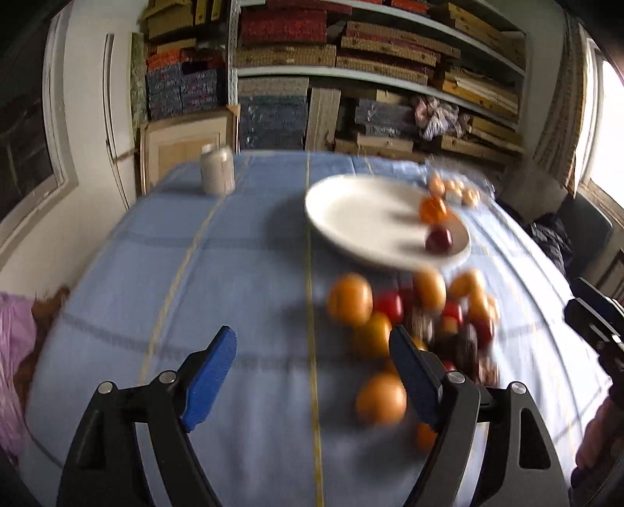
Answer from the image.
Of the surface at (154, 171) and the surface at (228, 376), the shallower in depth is the surface at (228, 376).
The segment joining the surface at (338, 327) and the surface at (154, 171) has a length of 1.486 m.
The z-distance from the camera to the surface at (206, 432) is 0.141 m.
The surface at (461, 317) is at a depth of 0.215 m.
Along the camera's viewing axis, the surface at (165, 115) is 1.087 m out.
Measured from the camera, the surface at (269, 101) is 1.097 m away.
